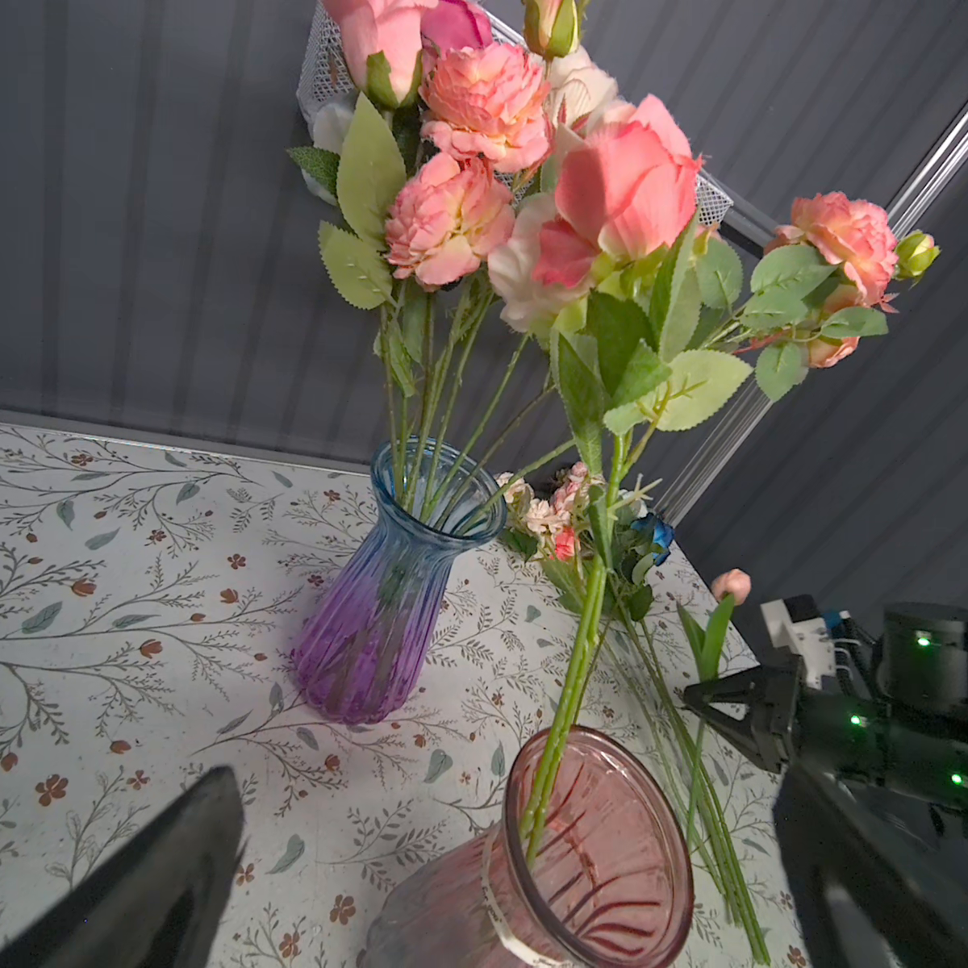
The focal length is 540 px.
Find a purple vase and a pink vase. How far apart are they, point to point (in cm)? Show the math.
Purple vase: pixel (360, 650), depth ~ 40.6 cm
Pink vase: pixel (597, 909), depth ~ 27.3 cm
Difference across the image ~ 17.7 cm
Depth difference = 40.6 - 27.3 = 13.3 cm
Total distance = sqrt(difference across the image**2 + depth difference**2) = sqrt(17.7**2 + 13.3**2) = 22.1 cm
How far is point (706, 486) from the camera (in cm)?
100.5
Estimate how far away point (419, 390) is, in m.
0.363
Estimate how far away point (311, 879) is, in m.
0.370
